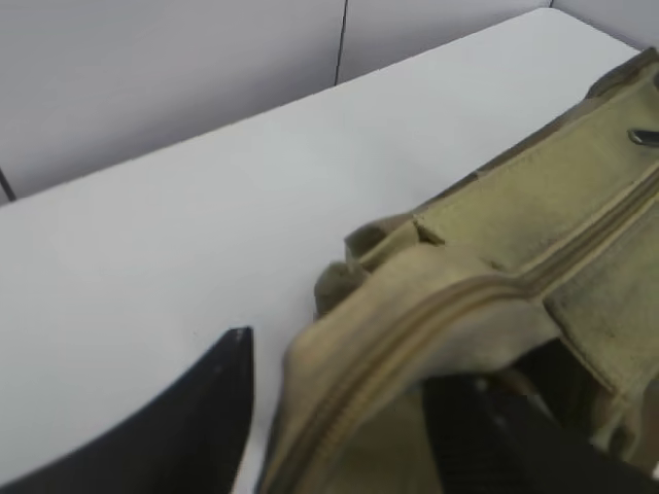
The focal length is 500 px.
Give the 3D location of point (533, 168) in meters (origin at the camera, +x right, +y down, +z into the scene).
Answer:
(0.072, -0.023, 0.182)

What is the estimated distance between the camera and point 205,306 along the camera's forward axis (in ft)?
1.150

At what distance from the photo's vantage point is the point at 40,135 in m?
0.420

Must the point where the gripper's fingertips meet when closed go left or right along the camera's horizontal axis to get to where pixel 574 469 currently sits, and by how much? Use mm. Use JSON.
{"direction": "right", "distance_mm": 29}

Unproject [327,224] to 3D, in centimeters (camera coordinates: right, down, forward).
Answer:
(-0.4, -0.6, 40.9)

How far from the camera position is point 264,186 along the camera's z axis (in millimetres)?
424

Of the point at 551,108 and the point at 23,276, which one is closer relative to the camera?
the point at 23,276

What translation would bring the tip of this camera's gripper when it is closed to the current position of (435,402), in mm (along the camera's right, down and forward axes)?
(20, 4, -11)

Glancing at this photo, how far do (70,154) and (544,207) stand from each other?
413 millimetres

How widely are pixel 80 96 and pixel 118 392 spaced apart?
0.255 m

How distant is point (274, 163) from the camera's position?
1.452 ft

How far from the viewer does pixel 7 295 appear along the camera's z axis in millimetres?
324

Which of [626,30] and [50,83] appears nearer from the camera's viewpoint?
[50,83]

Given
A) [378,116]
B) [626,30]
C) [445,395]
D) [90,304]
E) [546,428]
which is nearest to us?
[546,428]

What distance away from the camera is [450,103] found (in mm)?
535

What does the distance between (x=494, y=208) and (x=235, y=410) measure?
0.106 meters

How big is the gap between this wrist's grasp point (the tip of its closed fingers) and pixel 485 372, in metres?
0.037

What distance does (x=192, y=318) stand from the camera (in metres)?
0.342

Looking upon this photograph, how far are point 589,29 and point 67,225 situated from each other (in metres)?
0.673

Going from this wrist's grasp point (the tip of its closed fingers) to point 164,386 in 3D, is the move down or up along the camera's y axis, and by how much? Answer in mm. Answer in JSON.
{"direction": "down", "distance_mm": 61}

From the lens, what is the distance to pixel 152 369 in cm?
31.3

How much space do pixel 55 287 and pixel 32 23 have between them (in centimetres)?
19.3

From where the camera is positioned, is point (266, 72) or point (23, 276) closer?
point (23, 276)

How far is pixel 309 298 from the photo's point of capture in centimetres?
36.4

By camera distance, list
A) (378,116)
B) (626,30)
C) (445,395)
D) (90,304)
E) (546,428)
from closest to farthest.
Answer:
(546,428) < (445,395) < (90,304) < (378,116) < (626,30)

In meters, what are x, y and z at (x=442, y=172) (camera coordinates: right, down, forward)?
(0.102, -0.055, 0.467)

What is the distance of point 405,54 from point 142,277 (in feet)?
1.553
